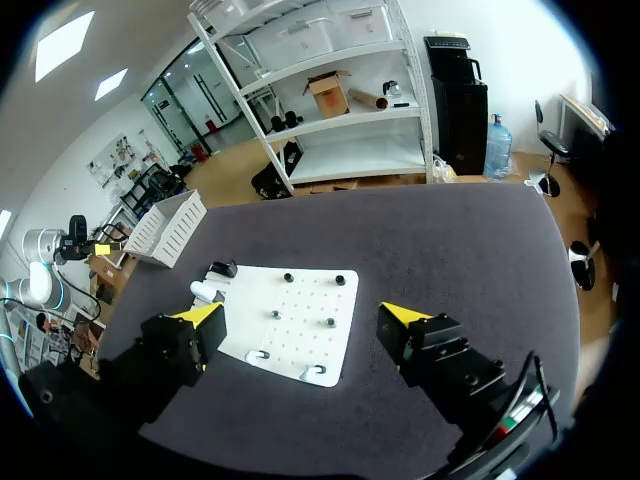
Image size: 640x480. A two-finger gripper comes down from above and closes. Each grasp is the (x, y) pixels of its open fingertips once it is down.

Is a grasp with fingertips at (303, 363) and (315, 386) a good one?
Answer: Yes

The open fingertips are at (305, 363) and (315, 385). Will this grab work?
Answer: Yes

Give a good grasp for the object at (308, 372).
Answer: [[306, 362], [319, 384]]

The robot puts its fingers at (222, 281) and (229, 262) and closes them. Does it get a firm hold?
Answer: Yes

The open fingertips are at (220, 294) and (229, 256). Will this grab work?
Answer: No

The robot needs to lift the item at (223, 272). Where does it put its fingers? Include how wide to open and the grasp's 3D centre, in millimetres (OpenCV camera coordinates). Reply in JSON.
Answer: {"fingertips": [[210, 274], [244, 270]], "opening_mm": 87, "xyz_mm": [-152, 74, 368]}

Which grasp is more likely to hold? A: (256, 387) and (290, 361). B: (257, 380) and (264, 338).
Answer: B

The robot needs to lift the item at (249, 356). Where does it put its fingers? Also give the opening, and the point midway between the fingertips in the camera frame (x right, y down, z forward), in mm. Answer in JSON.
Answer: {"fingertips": [[253, 366], [269, 349]], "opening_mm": 34, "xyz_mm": [-60, 163, 238]}

